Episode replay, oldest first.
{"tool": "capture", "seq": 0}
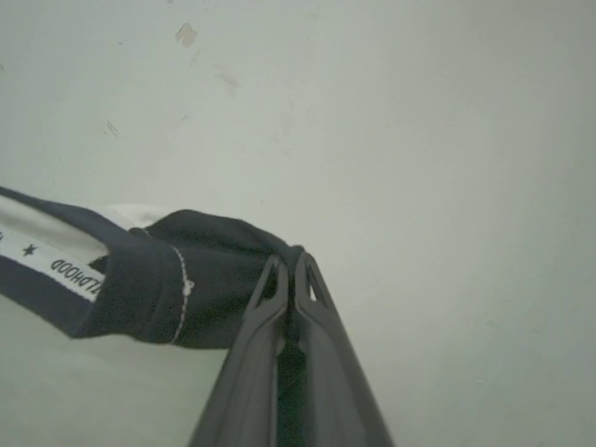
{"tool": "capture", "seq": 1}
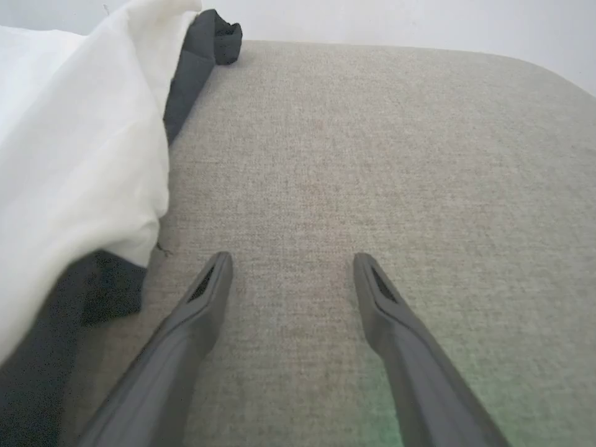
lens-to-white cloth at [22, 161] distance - 3.2 in
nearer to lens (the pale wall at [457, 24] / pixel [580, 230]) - Pixel [580, 230]
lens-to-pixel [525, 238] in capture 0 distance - 11.4 in
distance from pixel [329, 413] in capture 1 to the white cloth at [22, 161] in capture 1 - 4.3 in
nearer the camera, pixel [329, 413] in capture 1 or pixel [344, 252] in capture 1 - Pixel [329, 413] in capture 1
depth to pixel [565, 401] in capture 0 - 10.6 in
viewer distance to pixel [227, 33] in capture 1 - 8.9 in
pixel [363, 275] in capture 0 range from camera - 12.2 in
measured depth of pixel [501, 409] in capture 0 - 11.1 in
